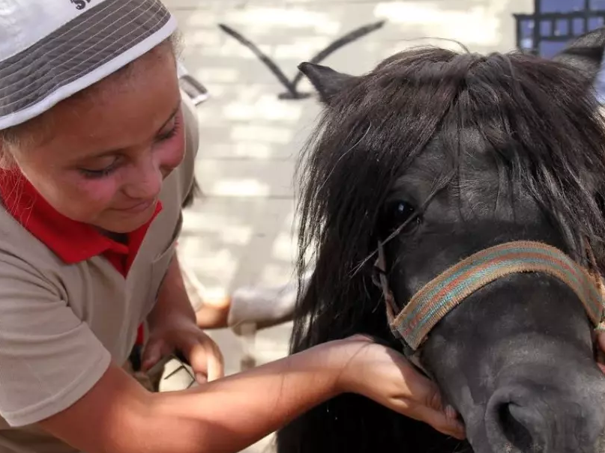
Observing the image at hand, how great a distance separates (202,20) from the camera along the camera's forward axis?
3.66 m

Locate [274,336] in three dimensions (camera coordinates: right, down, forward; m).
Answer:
(-0.12, 0.48, 3.50)

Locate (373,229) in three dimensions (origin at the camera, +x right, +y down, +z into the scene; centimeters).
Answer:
(12, 1, 139)

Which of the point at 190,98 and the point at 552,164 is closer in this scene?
the point at 552,164

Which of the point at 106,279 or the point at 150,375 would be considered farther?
the point at 150,375

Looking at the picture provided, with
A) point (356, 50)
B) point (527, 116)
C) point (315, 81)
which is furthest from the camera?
point (356, 50)

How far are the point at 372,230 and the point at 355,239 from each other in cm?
3

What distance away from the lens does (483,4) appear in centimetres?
342

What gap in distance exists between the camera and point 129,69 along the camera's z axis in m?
1.20

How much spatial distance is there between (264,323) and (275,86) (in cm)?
146

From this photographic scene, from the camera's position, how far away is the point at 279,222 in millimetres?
3665

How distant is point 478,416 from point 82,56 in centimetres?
75

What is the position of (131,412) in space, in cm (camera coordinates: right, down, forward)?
(-29, 31, 135)

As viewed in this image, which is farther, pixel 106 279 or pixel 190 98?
pixel 190 98

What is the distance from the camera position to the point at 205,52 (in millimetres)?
3675

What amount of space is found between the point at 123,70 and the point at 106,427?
23.2 inches

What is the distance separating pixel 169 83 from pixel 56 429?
609 millimetres

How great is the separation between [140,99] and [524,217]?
2.01ft

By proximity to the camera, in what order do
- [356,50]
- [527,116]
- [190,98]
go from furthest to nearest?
[356,50] → [190,98] → [527,116]

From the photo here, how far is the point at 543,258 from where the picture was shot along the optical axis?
3.93 feet

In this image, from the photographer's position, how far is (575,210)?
129 cm

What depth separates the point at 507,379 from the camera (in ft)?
3.46

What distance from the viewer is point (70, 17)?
46.3 inches
